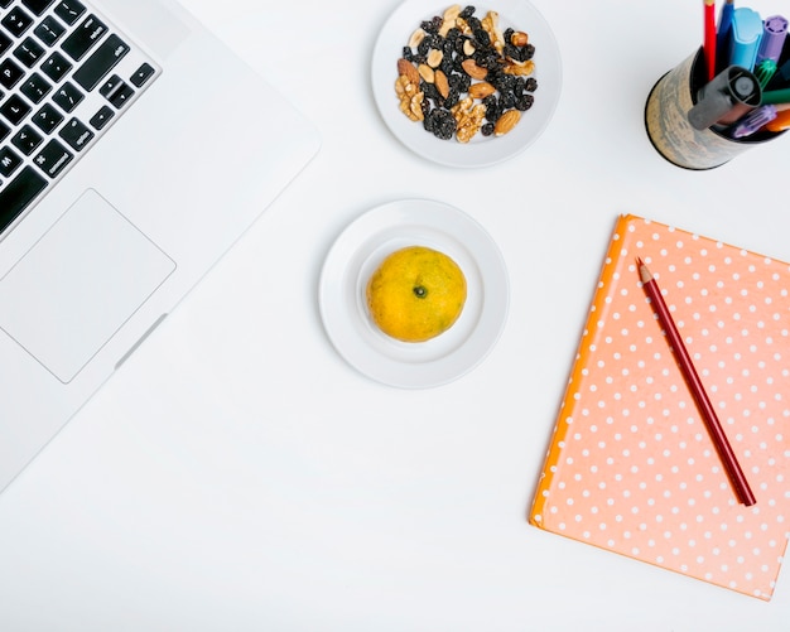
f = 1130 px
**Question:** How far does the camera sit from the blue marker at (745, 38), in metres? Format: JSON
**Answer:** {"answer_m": 0.673}

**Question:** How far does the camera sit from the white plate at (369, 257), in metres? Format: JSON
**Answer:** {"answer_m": 0.761}

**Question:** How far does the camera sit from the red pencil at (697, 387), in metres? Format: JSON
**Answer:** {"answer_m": 0.762}

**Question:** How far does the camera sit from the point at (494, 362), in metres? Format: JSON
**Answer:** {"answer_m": 0.775}

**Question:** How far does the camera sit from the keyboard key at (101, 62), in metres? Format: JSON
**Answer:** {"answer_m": 0.698}

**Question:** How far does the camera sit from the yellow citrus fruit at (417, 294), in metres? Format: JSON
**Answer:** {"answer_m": 0.710}

